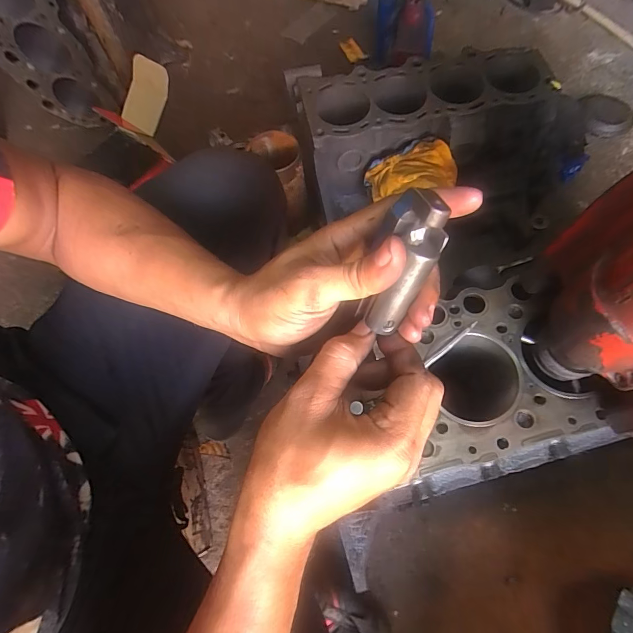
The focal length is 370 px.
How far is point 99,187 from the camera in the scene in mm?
322

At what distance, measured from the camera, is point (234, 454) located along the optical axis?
0.68 metres

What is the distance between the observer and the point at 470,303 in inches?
16.59

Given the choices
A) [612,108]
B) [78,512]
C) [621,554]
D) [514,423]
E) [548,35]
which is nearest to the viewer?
[78,512]

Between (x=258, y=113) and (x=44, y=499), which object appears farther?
(x=258, y=113)

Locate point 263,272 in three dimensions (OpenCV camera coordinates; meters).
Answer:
(-0.030, -0.025, 0.224)

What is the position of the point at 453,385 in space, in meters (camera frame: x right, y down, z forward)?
(0.195, 0.099, 0.514)

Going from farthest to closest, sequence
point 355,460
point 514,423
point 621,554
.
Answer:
point 621,554 > point 514,423 > point 355,460

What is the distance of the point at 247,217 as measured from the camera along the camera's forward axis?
40.4 cm

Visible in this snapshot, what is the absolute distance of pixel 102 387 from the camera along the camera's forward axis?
377 mm

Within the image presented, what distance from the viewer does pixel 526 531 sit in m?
0.57

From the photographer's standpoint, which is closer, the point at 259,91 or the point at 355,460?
the point at 355,460

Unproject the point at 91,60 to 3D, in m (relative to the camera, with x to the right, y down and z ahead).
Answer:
(-0.486, -0.556, 0.880)

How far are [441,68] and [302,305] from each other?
61.7cm

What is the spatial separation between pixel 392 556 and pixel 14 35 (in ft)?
4.04

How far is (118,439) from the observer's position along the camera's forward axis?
1.213 feet

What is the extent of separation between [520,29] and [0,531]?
1.42 m

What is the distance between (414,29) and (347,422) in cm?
94.8

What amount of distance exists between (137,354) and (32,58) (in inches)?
34.27

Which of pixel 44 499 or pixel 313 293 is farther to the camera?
pixel 44 499

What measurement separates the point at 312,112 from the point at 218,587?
605 millimetres

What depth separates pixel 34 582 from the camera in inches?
10.17

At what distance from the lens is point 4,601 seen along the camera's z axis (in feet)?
0.75
